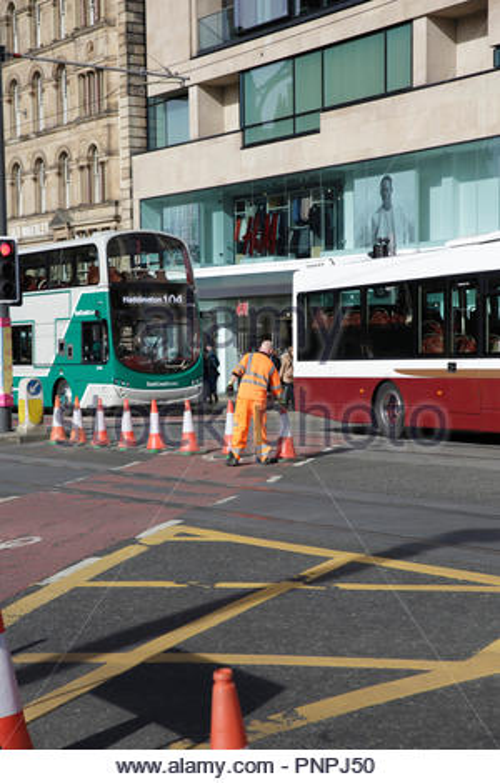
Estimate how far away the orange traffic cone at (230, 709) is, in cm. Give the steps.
Edge pixels: (228, 667), (228, 749)
Physical span ~ 27.6 cm
Span in pixels = 749 - 667 = 82 px
Focal length ~ 980 px
Distance = focal length * physical span / span in pixels = 980 * 27.6 / 82 = 329.9 cm
